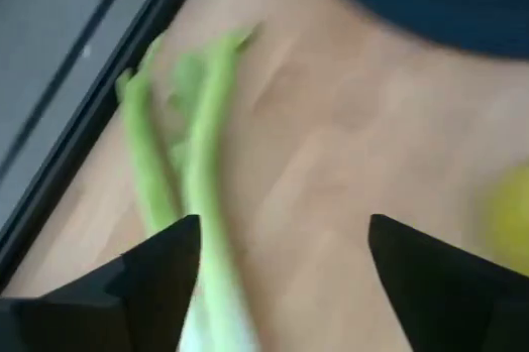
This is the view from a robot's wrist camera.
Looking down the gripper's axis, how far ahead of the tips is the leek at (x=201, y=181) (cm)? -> 10 cm
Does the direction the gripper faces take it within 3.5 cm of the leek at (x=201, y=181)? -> No
